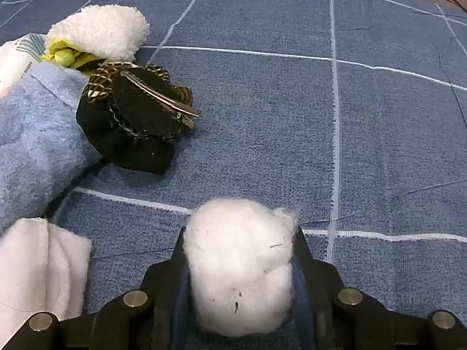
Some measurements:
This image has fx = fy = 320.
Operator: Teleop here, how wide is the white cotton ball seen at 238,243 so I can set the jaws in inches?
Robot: About 1.2 inches.
